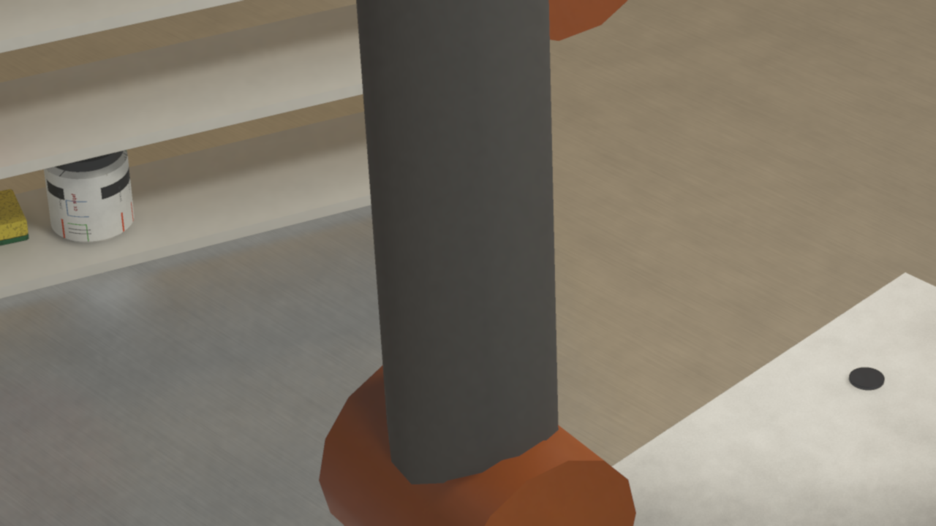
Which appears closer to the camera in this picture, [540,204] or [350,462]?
[540,204]

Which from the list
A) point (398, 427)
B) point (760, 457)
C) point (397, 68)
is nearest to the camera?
point (397, 68)

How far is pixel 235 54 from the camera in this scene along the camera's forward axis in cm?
262.5

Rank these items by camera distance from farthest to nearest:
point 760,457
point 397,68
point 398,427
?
point 760,457
point 398,427
point 397,68

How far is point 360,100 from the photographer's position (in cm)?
284.8

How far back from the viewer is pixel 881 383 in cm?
123.9

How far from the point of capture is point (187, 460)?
2273 mm

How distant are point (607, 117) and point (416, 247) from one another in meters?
2.02

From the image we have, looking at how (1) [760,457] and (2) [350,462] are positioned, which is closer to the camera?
(2) [350,462]

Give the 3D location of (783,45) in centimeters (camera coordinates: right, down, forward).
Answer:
(38.5, -26.6, 294.5)

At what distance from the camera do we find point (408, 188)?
78.7 cm

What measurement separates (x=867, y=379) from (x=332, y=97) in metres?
1.38

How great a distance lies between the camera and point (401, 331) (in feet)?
2.70

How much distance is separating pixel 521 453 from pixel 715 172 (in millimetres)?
1874

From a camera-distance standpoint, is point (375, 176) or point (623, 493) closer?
point (375, 176)

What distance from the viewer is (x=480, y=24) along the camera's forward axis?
2.458 feet

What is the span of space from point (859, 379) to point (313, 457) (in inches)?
43.12

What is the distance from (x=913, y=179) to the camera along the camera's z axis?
2678mm

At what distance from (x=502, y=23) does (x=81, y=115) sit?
1815mm

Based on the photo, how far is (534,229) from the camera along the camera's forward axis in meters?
0.80

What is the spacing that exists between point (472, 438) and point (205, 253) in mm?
1760

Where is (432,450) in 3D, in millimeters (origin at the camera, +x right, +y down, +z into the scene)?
(-12, 66, 846)

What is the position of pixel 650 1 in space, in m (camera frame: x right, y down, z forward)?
(0.231, -0.331, 3.051)
